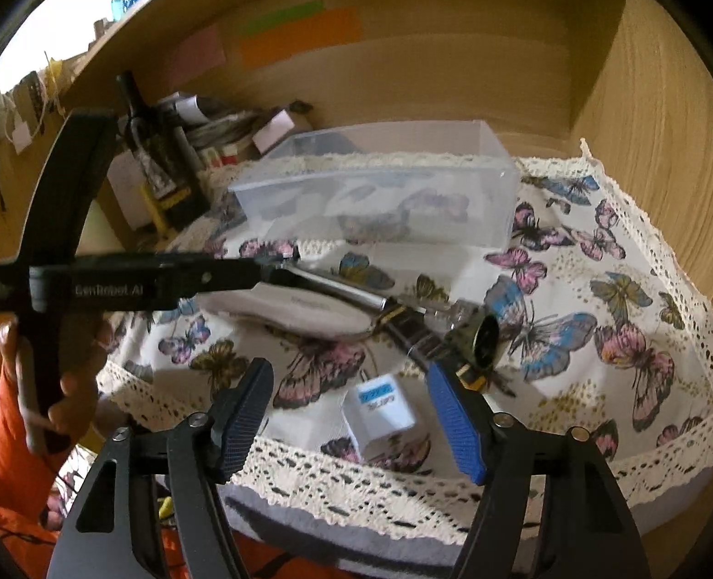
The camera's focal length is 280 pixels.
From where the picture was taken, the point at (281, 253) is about 0.270 metres away.
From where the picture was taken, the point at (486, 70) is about 0.286 metres away.
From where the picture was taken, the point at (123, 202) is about 0.371 metres away.
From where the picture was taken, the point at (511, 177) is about 0.172 metres away.
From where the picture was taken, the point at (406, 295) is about 0.205 metres away.
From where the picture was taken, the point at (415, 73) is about 0.320 metres away.
